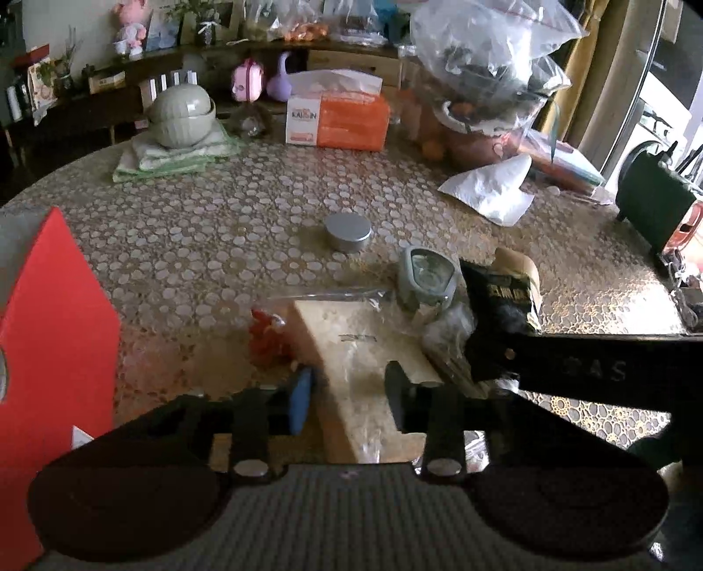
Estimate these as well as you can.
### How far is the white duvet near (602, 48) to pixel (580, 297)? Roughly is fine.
not visible

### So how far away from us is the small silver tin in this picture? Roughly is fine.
11 inches

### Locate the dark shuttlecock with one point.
dark shuttlecock not found

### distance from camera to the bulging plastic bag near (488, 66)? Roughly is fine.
11 inches

